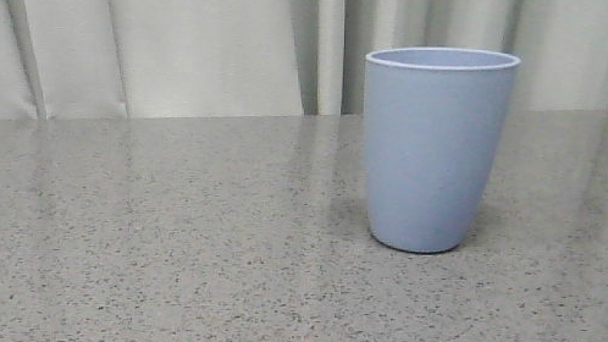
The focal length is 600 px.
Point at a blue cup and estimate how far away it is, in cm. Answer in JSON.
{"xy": [436, 148], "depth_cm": 31.0}
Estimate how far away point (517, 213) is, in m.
0.405
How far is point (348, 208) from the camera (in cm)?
41.7
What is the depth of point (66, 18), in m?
0.607
